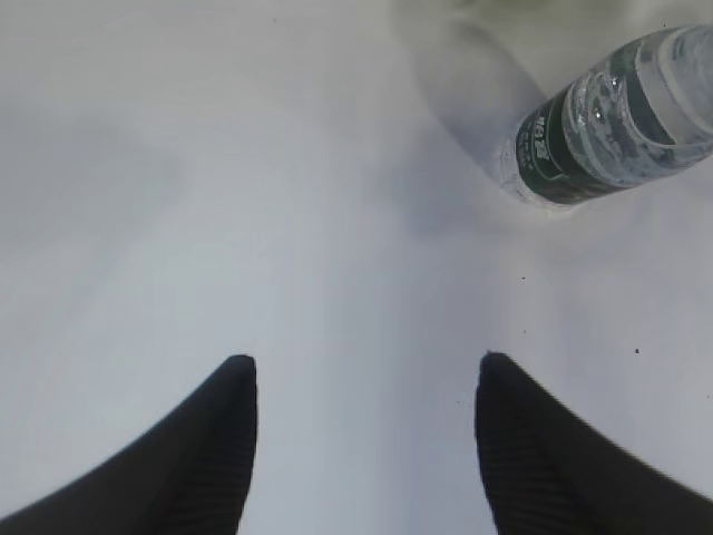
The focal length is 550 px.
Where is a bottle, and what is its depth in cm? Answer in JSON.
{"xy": [632, 123], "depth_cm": 22.1}
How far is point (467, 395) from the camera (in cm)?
32.7
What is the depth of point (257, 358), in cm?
31.4
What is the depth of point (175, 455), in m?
0.080
